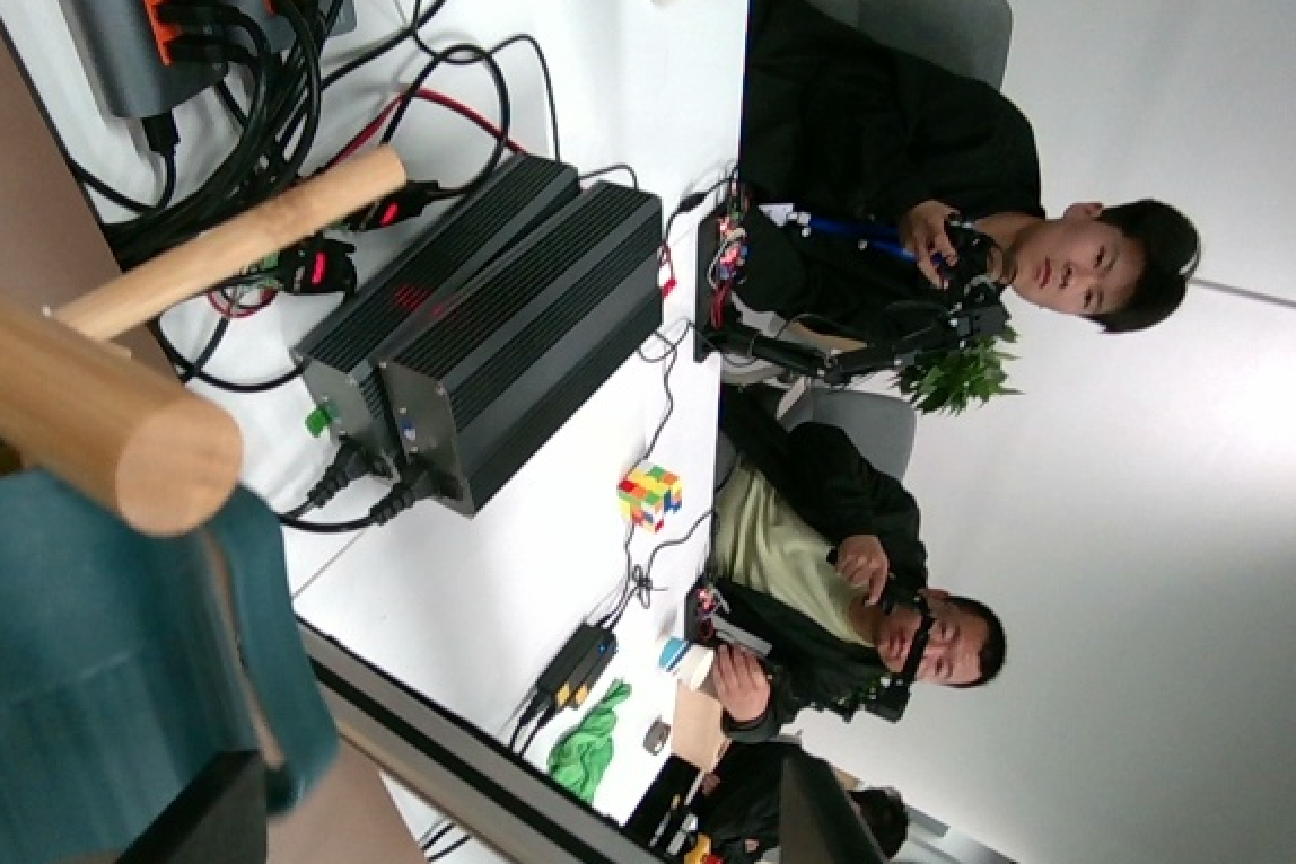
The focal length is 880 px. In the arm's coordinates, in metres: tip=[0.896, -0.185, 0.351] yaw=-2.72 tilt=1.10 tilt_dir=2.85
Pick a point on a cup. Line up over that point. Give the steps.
Cup: pixel (48, 684)
Going straight down, the gripper lands at: (295, 658)
Gap right in the picture ≈ -0.038 m
Gap up in the picture ≈ 0.014 m (measured parallel to the ground, though from here the point appears below the landing spot)
Picture right, in the arm's axes = (cos(yaw), sin(yaw)) = (cos(-2.72), sin(-2.72)) = (-0.912, -0.409)
Picture up, in the arm's axes = (-sin(yaw), cos(yaw)) = (0.409, -0.912)
Move = gap right × picture right + gap up × picture up = -0.038 × (-0.912, -0.409) + 0.014 × (0.409, -0.912) = (0.040, 0.003) m
Goal = tip + move = (0.896, -0.185) + (0.040, 0.003) = (0.936, -0.182) m
Length of the move = √(0.040² + 0.003²) = 0.040 m
Lined up already (within 0.02 m)? 0.040 ≥ 0.02, so no
